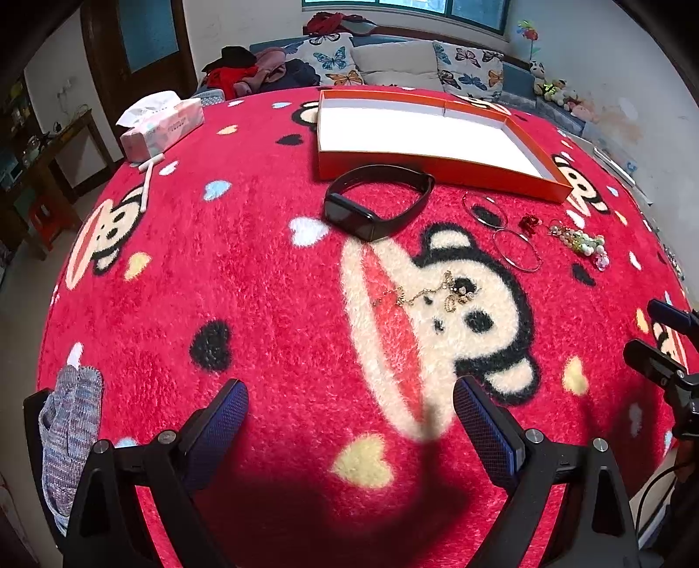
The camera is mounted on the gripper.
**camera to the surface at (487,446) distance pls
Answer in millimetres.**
about 77 mm

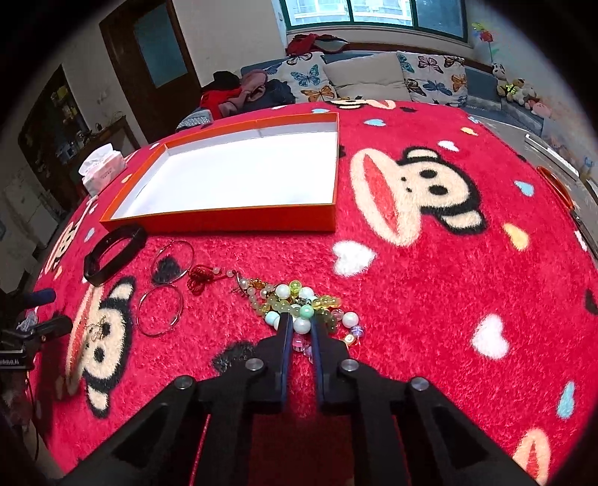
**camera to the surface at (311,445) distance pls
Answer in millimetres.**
about 92 mm

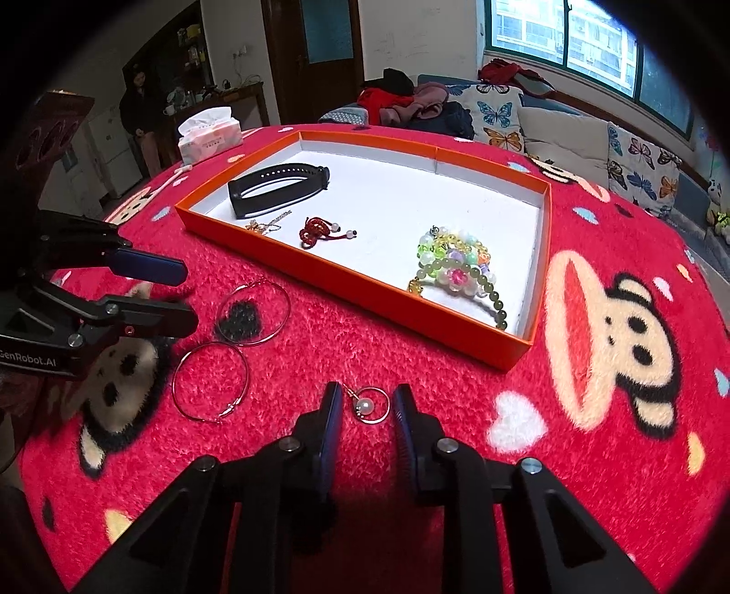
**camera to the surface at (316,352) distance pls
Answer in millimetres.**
about 146 mm

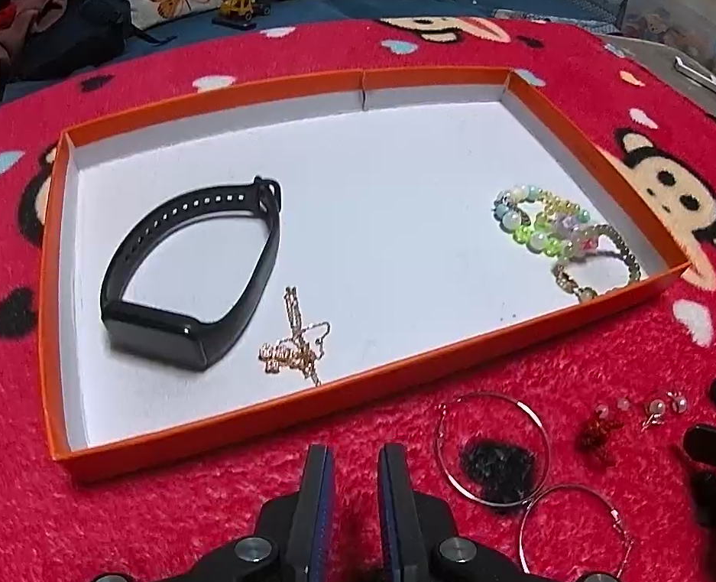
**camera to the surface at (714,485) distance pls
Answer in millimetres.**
about 160 mm

